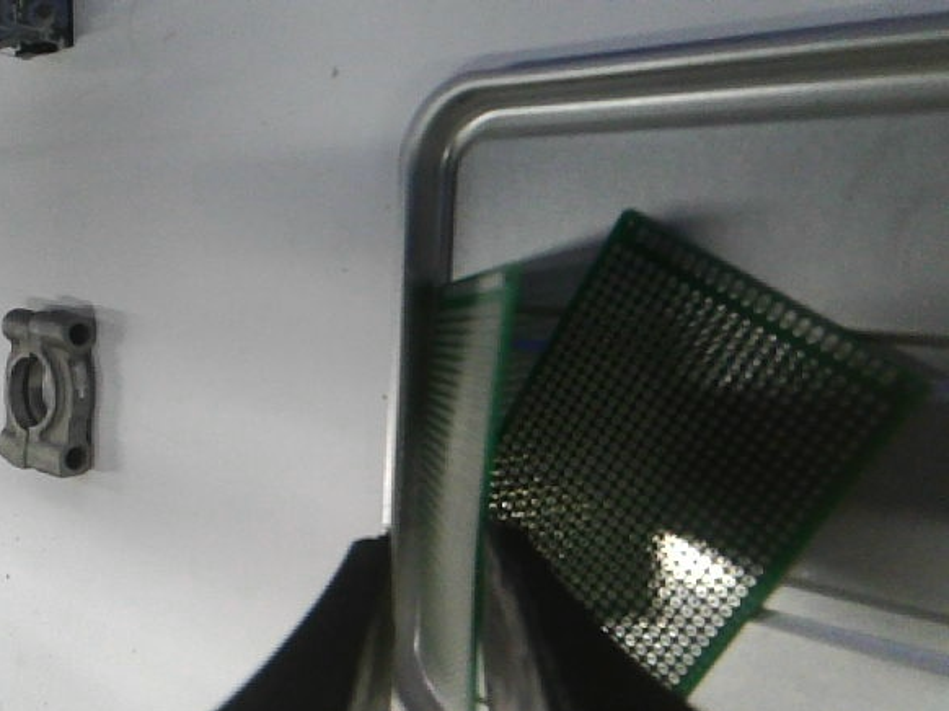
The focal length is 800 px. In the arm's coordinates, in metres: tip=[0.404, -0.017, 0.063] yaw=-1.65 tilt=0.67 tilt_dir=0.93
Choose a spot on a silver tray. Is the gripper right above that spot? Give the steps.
Silver tray: pixel (794, 154)
Where the gripper would land: (590, 524)
Gap right in the image ≈ 0.038 m
Gap up in the image ≈ 0.067 m
Image right, in the arm's axes = (cos(yaw), sin(yaw)) = (cos(-1.65), sin(-1.65)) = (-0.079, -0.997)
Image up, in the arm's axes = (-sin(yaw), cos(yaw)) = (0.997, -0.079)
Move = gap right × image right + gap up × image up = 0.038 × (-0.079, -0.997) + 0.067 × (0.997, -0.079) = (0.064, -0.043) m
New position = tip + move = (0.404, -0.017) + (0.064, -0.043) = (0.468, -0.060) m
Distance to move = √(0.064² + (-0.043)²) = 0.077 m
Lined up (within 0.02 m)? 0.077 ≥ 0.02, so no
